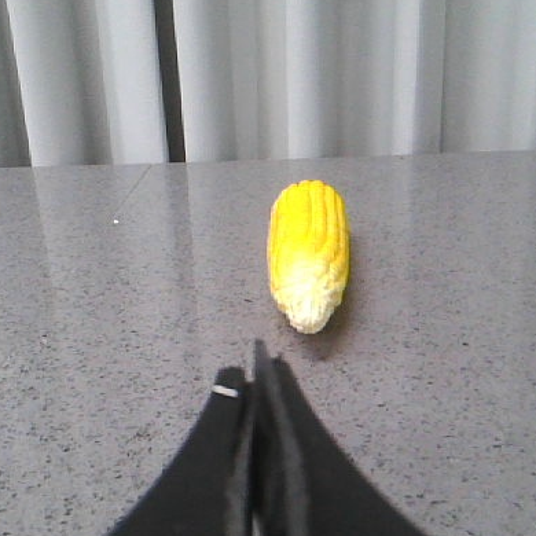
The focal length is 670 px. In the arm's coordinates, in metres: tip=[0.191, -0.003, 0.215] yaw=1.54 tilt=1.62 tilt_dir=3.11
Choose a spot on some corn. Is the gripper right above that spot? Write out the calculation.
Corn: pixel (311, 250)
Where the gripper would land: below the picture
Offset right in the picture ≈ 0.026 m
Offset up in the picture ≈ 0.245 m
Picture right, in the arm's axes = (cos(yaw), sin(yaw)) = (cos(1.54), sin(1.54)) = (0.031, 1.000)
Picture up, in the arm's axes = (-sin(yaw), cos(yaw)) = (-1.000, 0.031)
Move = offset right × picture right + offset up × picture up = 0.026 × (0.031, 1.000) + 0.245 × (-1.000, 0.031) = (-0.244, 0.034) m
Goal = tip + move = (0.191, -0.003) + (-0.244, 0.034) = (-0.053, 0.031) m
Length of the move = √((-0.244)² + 0.034²) = 0.246 m
Lined up (within 0.02 m)? 0.246 ≥ 0.02, so no
